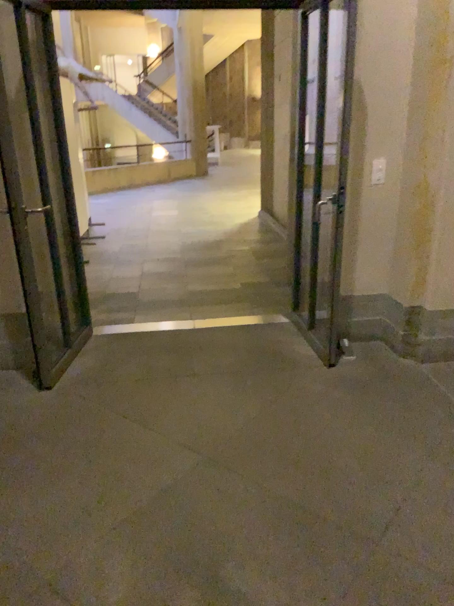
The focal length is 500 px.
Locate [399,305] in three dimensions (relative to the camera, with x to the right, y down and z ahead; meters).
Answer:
(1.16, 0.06, 3.37)

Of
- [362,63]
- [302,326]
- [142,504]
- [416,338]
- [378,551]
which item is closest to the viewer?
[378,551]

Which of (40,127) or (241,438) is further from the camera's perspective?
(40,127)

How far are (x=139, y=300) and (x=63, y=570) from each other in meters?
2.74

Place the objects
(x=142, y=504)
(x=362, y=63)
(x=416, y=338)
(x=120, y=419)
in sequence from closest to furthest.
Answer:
(x=142, y=504) → (x=120, y=419) → (x=362, y=63) → (x=416, y=338)

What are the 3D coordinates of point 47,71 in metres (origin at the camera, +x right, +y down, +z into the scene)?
(-1.13, -1.43, 3.19)

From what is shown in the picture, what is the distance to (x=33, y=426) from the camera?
2607 mm

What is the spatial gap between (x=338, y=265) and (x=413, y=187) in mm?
670

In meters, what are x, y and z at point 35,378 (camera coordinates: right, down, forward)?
(-1.15, 0.50, 3.03)

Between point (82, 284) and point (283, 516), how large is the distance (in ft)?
10.5

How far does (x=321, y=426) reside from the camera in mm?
2543

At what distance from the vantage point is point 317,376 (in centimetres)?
304

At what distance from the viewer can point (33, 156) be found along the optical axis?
2791 millimetres

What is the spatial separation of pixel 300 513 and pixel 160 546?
55 centimetres

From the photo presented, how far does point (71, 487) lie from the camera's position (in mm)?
2158

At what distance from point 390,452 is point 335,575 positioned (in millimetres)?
753

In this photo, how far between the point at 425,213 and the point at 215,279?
2.27 m

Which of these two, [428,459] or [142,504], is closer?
[142,504]

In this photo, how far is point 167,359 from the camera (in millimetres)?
3291

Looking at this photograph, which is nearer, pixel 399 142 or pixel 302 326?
pixel 399 142

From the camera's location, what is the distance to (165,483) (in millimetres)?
2180

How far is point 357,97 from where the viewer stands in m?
3.00

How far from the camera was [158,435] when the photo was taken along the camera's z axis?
251 cm
